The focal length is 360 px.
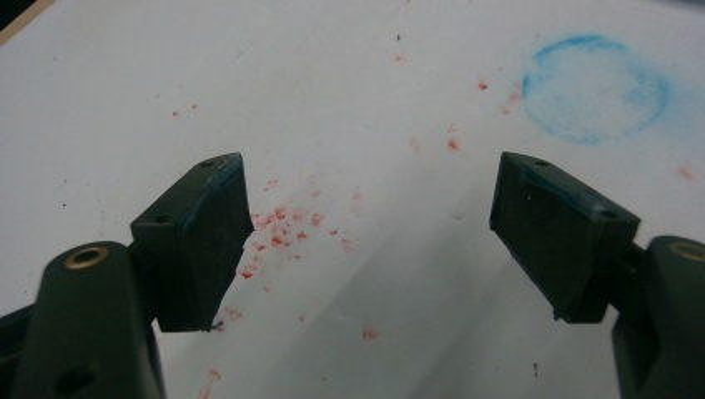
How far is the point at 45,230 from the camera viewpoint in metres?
0.181

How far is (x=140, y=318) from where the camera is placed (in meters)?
0.060

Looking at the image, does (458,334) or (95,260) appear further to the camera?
(458,334)

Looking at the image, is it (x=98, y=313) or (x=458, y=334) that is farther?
(x=458, y=334)

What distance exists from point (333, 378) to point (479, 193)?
0.078m

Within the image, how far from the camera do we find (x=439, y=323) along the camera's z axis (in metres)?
0.111

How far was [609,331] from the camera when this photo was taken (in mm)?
98

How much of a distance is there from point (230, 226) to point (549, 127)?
113mm

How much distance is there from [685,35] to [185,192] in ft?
0.570

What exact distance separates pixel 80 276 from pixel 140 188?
0.394 ft

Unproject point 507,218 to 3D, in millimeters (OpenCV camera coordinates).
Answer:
(42, 5, 97)

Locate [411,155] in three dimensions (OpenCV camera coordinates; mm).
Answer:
(23, -17, 139)

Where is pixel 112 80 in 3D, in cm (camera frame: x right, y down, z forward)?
(-14.9, -7.4, 22.3)

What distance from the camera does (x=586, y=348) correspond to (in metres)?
0.098

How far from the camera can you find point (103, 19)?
26.1cm

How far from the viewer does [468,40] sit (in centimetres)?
15.5

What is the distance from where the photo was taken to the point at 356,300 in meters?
0.122

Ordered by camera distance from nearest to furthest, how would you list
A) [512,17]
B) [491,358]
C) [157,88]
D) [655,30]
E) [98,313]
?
1. [98,313]
2. [491,358]
3. [655,30]
4. [512,17]
5. [157,88]

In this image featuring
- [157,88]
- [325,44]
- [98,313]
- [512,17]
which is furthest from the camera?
[157,88]

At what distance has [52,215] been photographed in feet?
0.606

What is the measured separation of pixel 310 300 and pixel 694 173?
12.7cm

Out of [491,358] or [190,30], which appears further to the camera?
[190,30]
